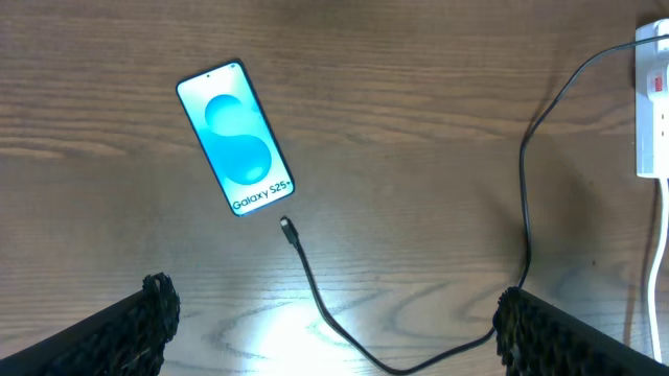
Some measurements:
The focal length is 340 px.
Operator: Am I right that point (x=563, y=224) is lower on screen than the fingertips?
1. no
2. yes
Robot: 1
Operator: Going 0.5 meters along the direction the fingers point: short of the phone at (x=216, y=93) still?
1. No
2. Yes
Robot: 1
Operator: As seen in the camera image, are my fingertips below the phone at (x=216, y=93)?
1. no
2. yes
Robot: 2
